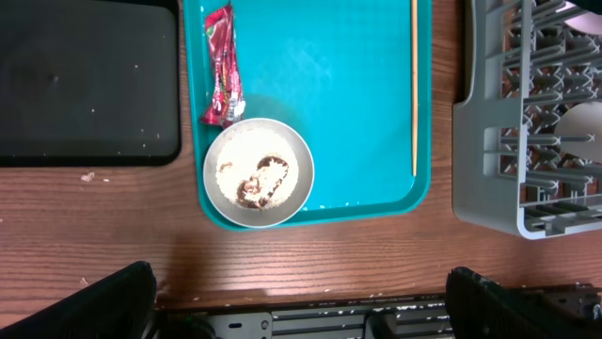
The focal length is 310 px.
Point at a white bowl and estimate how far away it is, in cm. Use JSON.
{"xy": [245, 217], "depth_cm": 34.6}
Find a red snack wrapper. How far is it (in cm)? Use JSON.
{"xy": [224, 112], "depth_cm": 32.8}
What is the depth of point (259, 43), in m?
0.36
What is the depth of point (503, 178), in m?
0.36
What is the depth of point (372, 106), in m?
0.40
